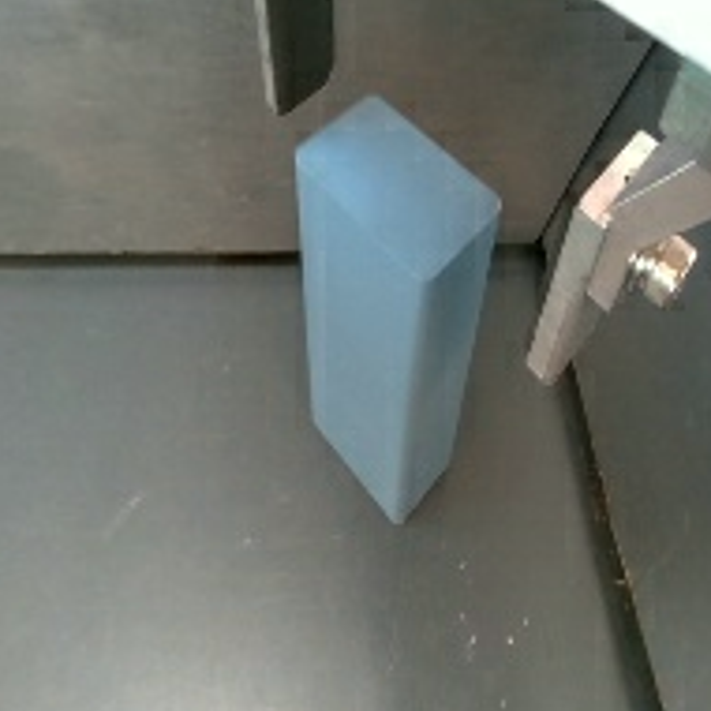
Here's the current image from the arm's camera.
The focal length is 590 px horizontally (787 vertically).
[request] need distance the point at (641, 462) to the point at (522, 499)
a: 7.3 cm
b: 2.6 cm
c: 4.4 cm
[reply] c
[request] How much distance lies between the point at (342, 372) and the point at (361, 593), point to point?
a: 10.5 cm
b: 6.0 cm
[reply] b
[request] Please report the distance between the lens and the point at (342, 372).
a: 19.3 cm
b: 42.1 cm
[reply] a
